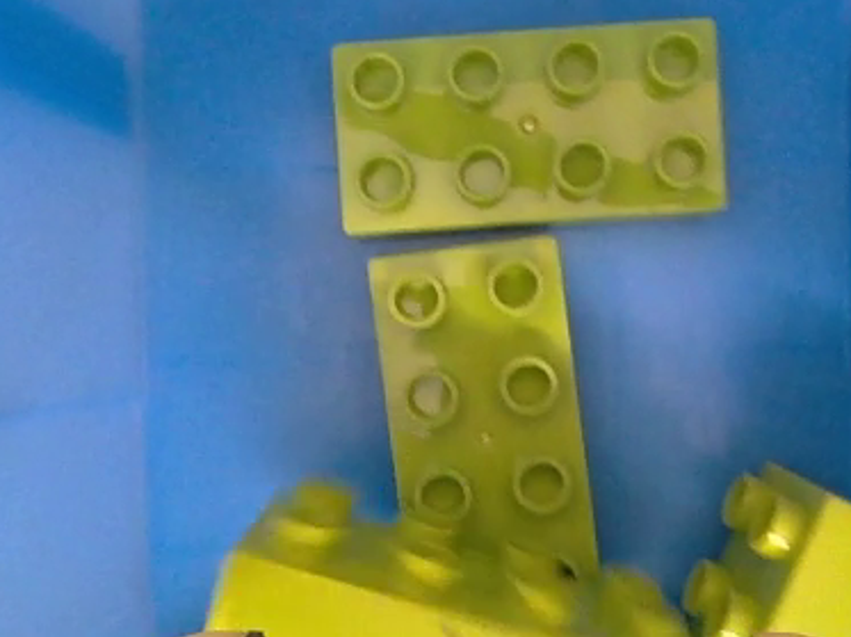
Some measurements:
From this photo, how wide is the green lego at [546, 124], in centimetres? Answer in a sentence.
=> The green lego at [546, 124] measures 3.1 centimetres across.
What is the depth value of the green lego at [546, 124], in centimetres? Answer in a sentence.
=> Measured from the camera, the green lego at [546, 124] is 14.5 centimetres away.
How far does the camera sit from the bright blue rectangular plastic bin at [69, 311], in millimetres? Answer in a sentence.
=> The camera is separated from the bright blue rectangular plastic bin at [69, 311] by 135 millimetres.
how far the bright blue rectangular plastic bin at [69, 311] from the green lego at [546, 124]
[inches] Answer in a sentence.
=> The Euclidean distance from the bright blue rectangular plastic bin at [69, 311] to the green lego at [546, 124] measures 3.1 inches.
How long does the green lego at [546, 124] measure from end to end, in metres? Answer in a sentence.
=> From one end to the other, the green lego at [546, 124] is roughly 0.062 metres.
